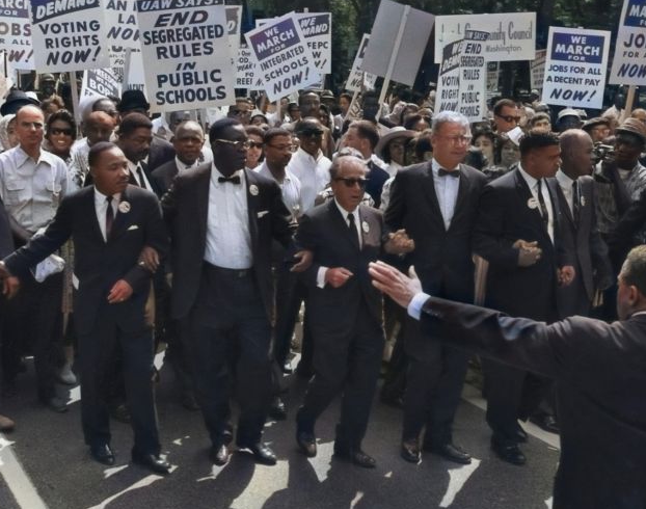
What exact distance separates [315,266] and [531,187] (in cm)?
140

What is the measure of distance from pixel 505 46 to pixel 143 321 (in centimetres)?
797

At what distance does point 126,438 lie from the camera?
282 inches

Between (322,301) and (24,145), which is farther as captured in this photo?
(24,145)

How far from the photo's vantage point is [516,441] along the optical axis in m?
6.92

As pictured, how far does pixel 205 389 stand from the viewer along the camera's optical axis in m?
6.74

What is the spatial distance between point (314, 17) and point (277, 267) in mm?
5186

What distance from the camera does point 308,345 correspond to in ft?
26.9

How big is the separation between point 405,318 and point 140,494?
2.27 metres

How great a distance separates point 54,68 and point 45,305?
3.57 metres

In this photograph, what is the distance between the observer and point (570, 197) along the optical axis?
23.2ft

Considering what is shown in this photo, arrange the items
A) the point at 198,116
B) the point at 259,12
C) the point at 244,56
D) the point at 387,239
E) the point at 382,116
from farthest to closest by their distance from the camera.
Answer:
the point at 259,12 → the point at 244,56 → the point at 382,116 → the point at 198,116 → the point at 387,239

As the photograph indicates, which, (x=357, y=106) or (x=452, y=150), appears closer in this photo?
(x=452, y=150)

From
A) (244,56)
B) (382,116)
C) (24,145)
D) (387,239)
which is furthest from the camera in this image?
(244,56)

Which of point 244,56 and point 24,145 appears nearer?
point 24,145

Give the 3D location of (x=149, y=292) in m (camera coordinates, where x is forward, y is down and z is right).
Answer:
(6.67, 0.22, -1.03)

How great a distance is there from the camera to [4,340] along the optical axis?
803 cm

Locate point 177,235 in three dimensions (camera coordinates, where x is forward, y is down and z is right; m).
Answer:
(6.76, -0.12, -0.88)

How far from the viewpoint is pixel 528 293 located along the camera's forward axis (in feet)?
22.2

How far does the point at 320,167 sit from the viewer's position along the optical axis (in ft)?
29.2

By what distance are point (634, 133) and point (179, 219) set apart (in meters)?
3.70

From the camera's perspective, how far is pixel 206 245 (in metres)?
6.70

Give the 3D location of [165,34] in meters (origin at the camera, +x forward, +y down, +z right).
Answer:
(8.74, -1.70, -1.22)
